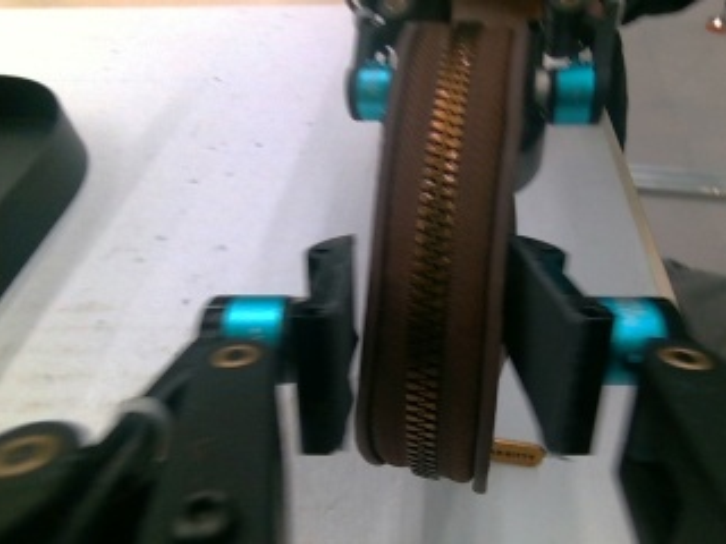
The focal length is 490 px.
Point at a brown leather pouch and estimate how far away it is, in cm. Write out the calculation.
Position in the image: (452, 125)
Edge pixels: (372, 246), (505, 259)
Span in pixels = sqrt((505 - 372)^2 + (259 - 246)^2) = 134 px
Physical span: about 2.5 cm
Distance from the camera = focal length * physical span / span in pixels = 490 * 2.5 / 134 = 9.1 cm
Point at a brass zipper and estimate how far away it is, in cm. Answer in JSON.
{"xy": [436, 211], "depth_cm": 9.1}
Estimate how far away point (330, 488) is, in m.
0.158
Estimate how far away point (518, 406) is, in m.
0.174
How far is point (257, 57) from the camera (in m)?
0.353
